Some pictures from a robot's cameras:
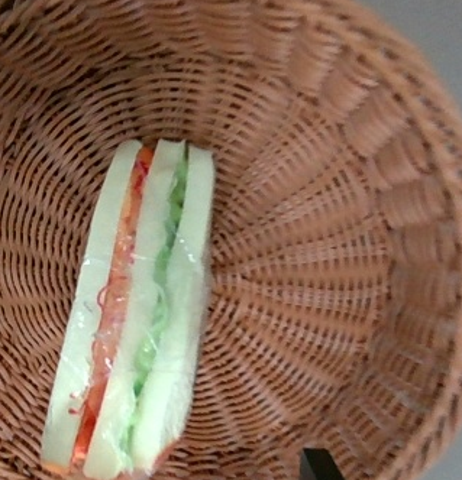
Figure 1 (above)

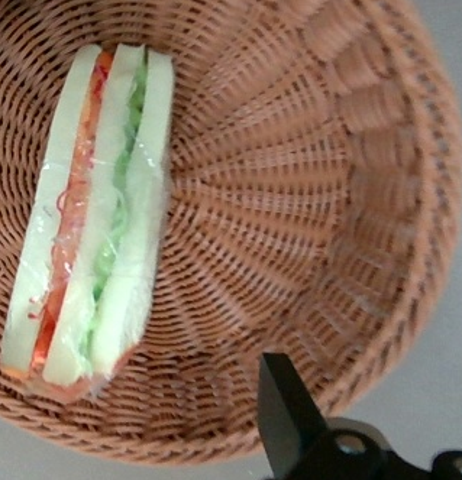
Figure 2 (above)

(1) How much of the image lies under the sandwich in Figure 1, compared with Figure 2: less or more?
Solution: Less.
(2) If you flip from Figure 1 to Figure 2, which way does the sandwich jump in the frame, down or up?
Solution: Up.
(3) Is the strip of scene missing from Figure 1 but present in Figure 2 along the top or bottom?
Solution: Bottom.
